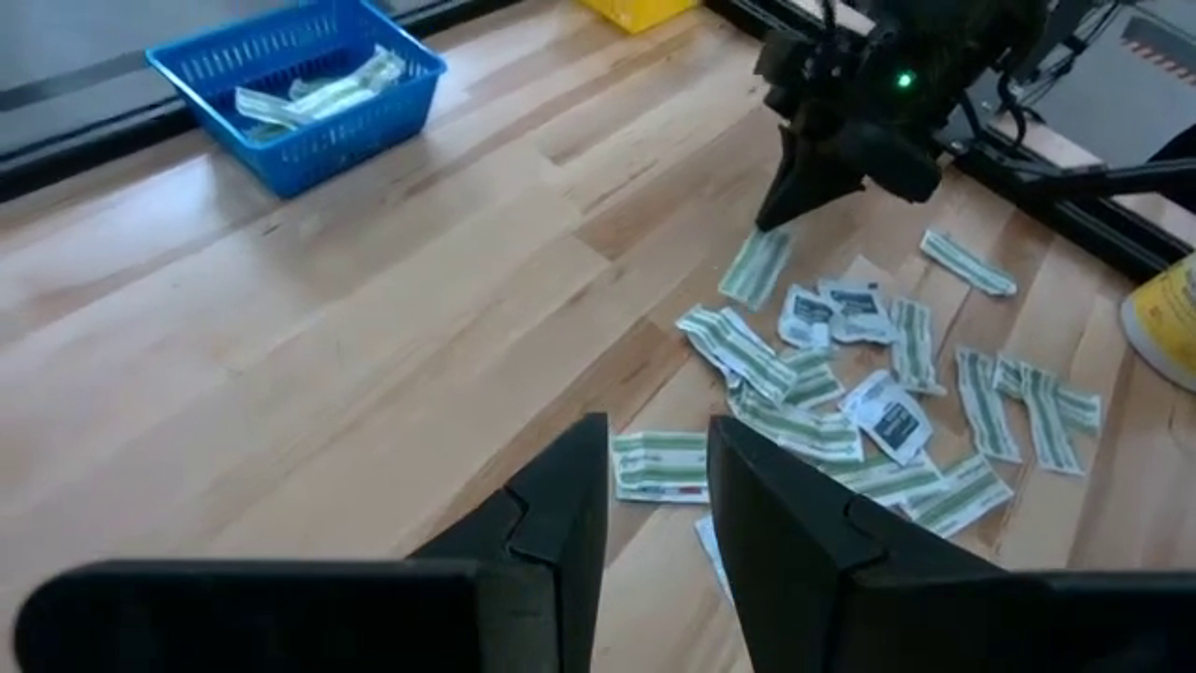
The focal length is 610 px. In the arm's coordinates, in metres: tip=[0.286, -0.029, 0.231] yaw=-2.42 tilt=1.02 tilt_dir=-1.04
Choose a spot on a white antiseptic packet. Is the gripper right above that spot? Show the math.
White antiseptic packet: at (862, 324)
Where the gripper would land: (484, 658)
Offset right in the image: about 0.256 m
Offset up in the image: about 0.236 m
Image right, in the arm's axes = (cos(yaw), sin(yaw)) = (cos(-2.42), sin(-2.42)) = (-0.751, -0.661)
Image up, in the arm's axes = (-sin(yaw), cos(yaw)) = (0.661, -0.751)
Move = offset right * image right + offset up * image up = 0.256 * (-0.751, -0.661) + 0.236 * (0.661, -0.751) = (-0.036, -0.346) m
Goal = tip + move = (0.286, -0.029) + (-0.036, -0.346) = (0.250, -0.375) m
Distance to move = sqrt((-0.036)^2 + (-0.346)^2) = 0.348 m
Lined up (within 0.02 m)? 0.348 >= 0.02, so no
